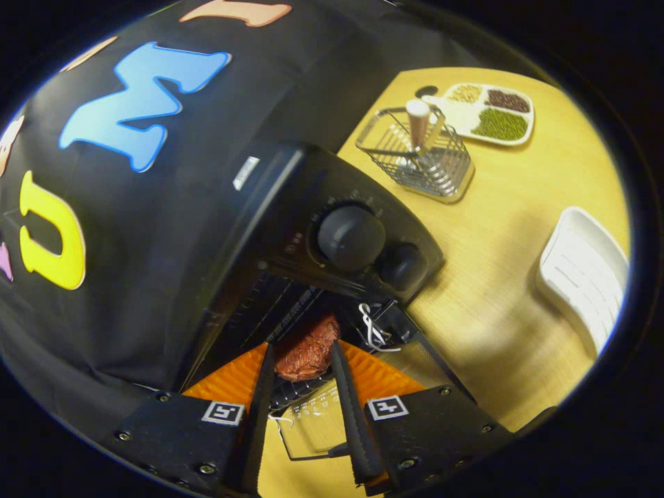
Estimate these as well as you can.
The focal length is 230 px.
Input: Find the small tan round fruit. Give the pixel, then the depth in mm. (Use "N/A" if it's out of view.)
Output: N/A
Input: What depth would a depth sensor at the camera report for the food at (306, 354)? Reply in plain English. (Use "N/A" if it's out of view.)
Output: The estimated depth of the food at (306, 354) from the camera is 188 millimeters.
